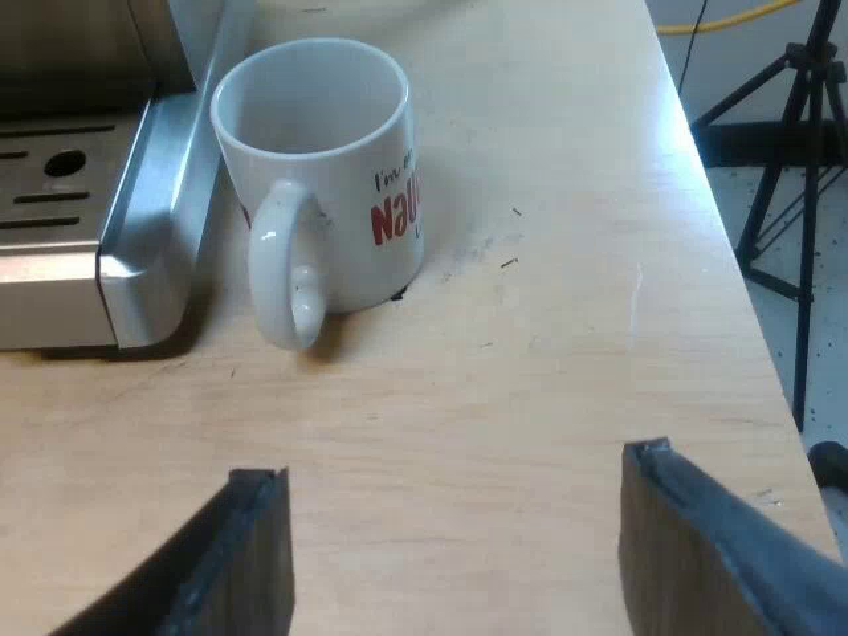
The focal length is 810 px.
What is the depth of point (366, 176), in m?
0.32
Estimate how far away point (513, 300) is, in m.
0.38
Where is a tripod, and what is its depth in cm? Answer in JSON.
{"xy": [810, 172], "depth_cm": 116.5}
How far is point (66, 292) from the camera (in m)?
0.33
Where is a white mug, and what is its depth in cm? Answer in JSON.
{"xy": [325, 179], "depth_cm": 31.5}
